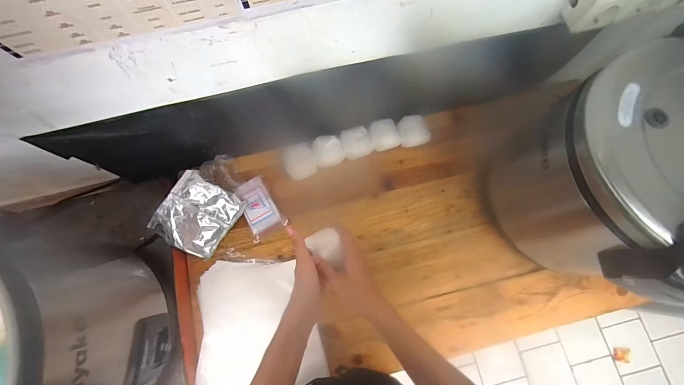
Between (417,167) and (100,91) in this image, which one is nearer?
(100,91)

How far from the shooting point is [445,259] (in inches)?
28.00

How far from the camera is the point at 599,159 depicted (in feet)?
1.388

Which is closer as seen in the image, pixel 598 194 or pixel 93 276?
pixel 598 194

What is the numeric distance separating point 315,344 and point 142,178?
1.916 feet

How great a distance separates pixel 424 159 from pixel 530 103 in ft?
0.882

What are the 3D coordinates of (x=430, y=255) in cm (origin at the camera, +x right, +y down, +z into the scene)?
(21.4, 15.2, 71.2)

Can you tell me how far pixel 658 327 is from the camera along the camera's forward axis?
1221mm

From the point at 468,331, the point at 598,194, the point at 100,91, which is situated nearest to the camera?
the point at 598,194

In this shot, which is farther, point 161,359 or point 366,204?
point 366,204

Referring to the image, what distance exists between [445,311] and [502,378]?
36.79 inches

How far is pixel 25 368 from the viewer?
0.335m

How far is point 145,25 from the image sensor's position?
0.378 metres

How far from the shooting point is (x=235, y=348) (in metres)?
0.643

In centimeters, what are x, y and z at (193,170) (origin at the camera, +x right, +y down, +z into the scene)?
(-33.7, -4.9, 66.7)

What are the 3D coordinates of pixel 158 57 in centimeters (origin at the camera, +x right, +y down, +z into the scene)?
(-26.7, -19.6, 42.8)

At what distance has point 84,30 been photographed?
1.197 feet

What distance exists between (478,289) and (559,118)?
40.4 centimetres

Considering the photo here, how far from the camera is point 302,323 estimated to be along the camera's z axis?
419mm

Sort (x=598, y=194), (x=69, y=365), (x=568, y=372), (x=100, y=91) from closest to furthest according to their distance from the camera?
(x=69, y=365) < (x=598, y=194) < (x=100, y=91) < (x=568, y=372)

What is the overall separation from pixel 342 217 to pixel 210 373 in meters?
0.440

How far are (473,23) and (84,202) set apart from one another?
37.72 inches

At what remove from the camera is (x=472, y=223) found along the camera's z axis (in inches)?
28.68
